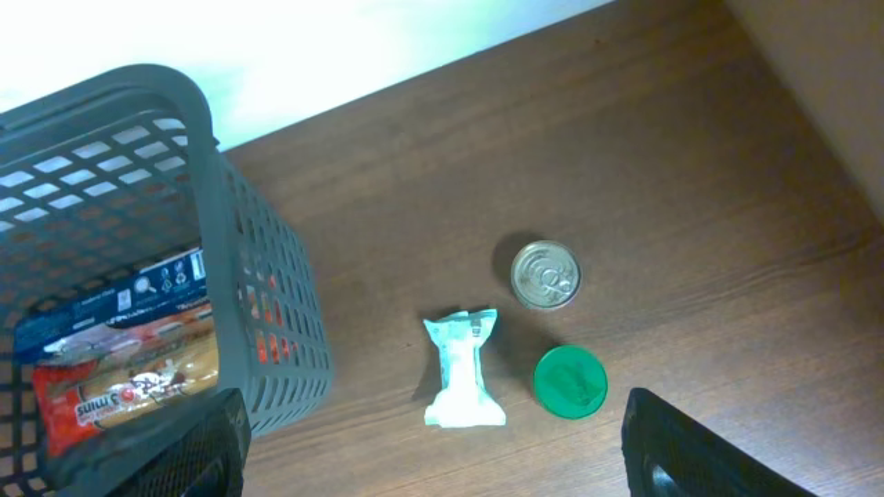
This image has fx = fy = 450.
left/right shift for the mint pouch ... 24mm to the right.
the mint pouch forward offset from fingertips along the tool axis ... 298mm.
